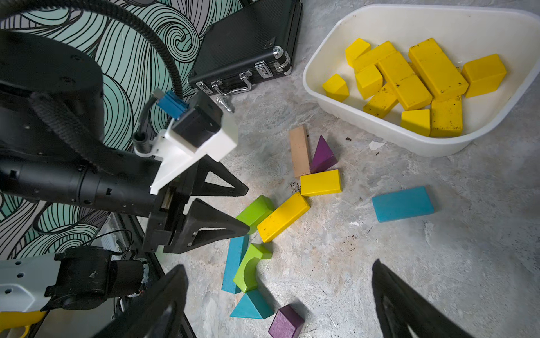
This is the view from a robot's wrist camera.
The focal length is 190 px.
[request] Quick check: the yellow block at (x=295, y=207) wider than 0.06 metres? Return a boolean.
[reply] false
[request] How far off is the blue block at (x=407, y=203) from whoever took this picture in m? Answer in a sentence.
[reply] The blue block at (x=407, y=203) has a depth from the camera of 0.230 metres.
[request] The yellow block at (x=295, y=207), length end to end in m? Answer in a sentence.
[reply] At its longest, the yellow block at (x=295, y=207) measures roughly 0.091 metres.
